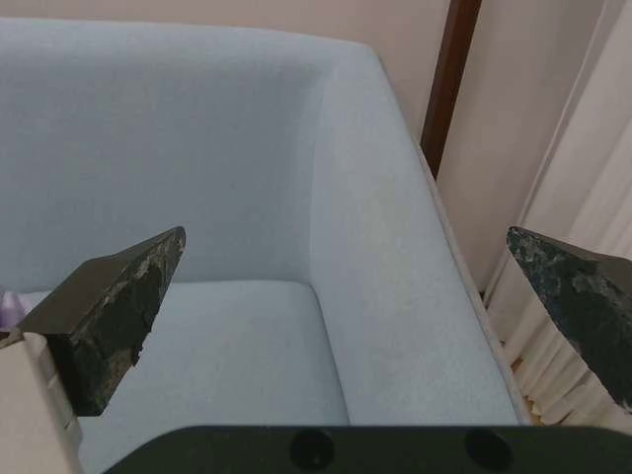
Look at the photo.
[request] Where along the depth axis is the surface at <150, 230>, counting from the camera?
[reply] ~52.1cm
